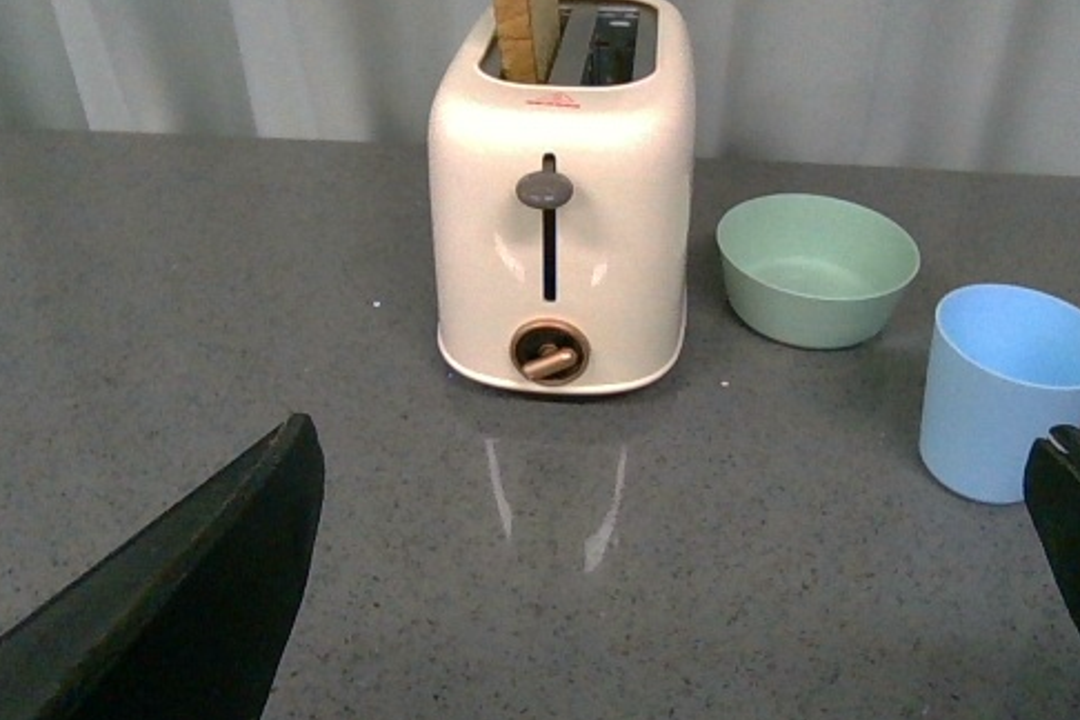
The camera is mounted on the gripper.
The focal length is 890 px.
[request] Depth reading at the green bowl near (818, 270)?
[reply] 580 mm
[request] Measure the width of the green bowl near (818, 270) from the image.
[reply] 115 mm
